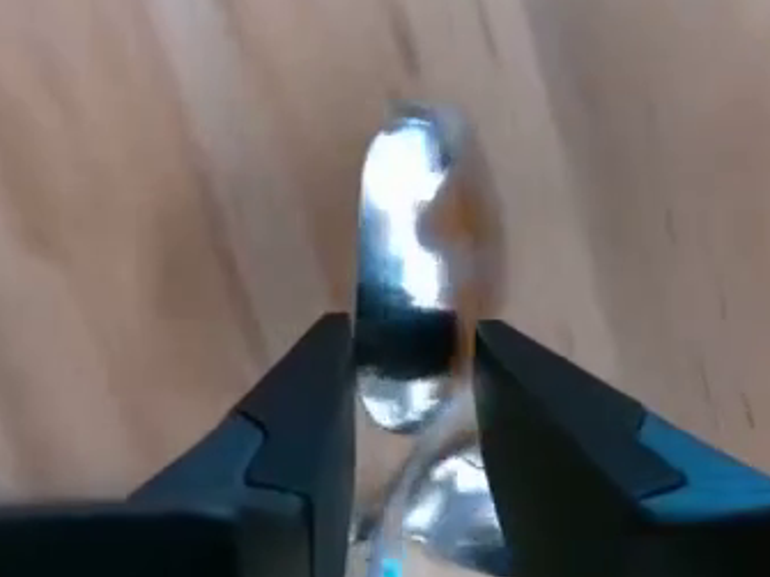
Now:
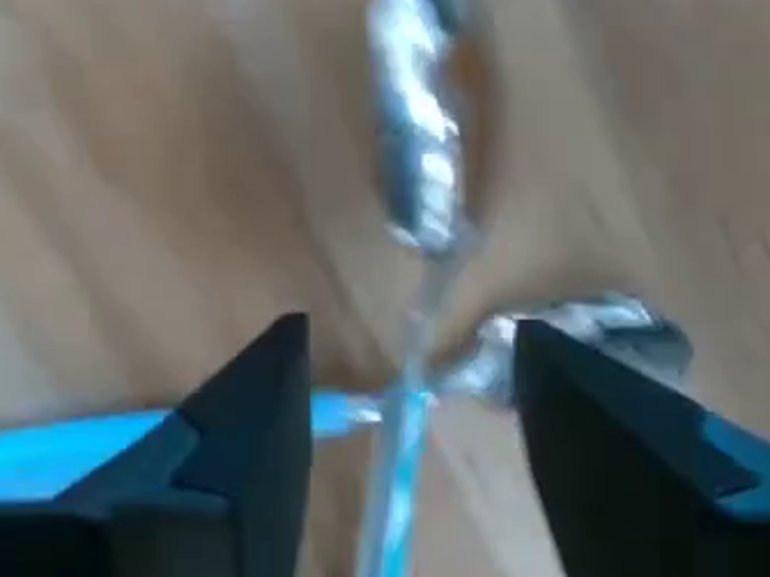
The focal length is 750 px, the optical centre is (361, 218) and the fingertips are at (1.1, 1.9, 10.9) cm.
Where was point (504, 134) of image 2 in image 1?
[495, 282]
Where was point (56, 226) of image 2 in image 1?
out of view
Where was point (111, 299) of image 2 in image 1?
[22, 382]
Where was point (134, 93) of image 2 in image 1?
[84, 178]
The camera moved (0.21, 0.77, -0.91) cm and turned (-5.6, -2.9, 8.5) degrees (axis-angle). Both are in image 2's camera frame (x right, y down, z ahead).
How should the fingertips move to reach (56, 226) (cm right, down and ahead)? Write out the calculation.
Same point in image 1: out of view, so can't triangulate
Depth ~ 13.4 cm
Right of the camera = (x - centre x) * depth / focal length = (56 - 361) * 13.4 / 750 = -5.4 cm
Down from the camera = (y - centre y) * depth / focal length = (226 - 218) * 13.4 / 750 = 0.1 cm
Offset = (right, down, depth) - fingertips = (-5.4, 0.1, 13.4) - (1.1, 1.9, 10.9) = (-6.5, -1.8, 2.5) cm
If I closed now, would that point be between the fingertips? no
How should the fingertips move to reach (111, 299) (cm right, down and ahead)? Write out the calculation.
Same point in image 1: (22, 382)
Lens distortion: small
Corrected for the turn = (22, 382) rotated by (5.6, 2.9, -8.5) degrees = (94, 348)
Parallax in y = 348 - 299 = 49 px
Pixels from centre = 348 - 218 = 130 px
Depth = (focal length * move down - pixels from centre * move ahead) / parallax = (750 * 0.77 - 130 * (-0.91)) / 49 = (577.5 - (-118.3)) / 49 = 695.8 / 49 = 14.2 cm
Right of the camera = (x - centre x) * depth / focal length = (111 - 361) * 14.2 / 750 = -4.7 cm
Down from the camera = (y - centre y) * depth / focal length = (299 - 218) * 14.2 / 750 = 1.5 cm
Offset = (right, down, depth) - fingertips = (-4.7, 1.5, 14.2) - (1.1, 1.9, 10.9) = (-5.8, -0.4, 3.3) cm
If I closed now, would that point be between the fingertips? no
